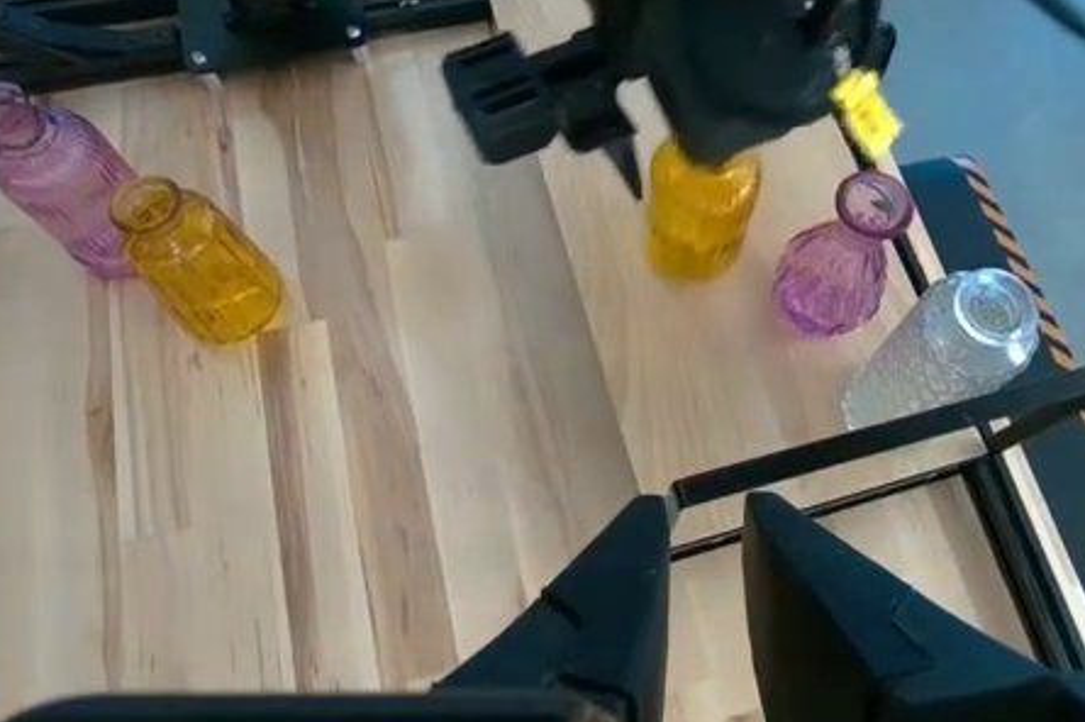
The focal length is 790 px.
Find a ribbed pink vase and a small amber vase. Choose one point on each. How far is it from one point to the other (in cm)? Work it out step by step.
Ribbed pink vase: at (57, 167), depth ≈ 42.6 cm
Small amber vase: at (213, 279), depth ≈ 44.6 cm
Offset in the image plane ≈ 9.6 cm
Depth offset = 44.6 - 42.6 = 2.0 cm
Total distance = √(offset in the image plane² + depth offset²) = √(9.6² + 2.0²) = 9.8 cm
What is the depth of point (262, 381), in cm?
48.7
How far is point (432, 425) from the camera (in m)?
0.484
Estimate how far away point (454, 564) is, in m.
0.455
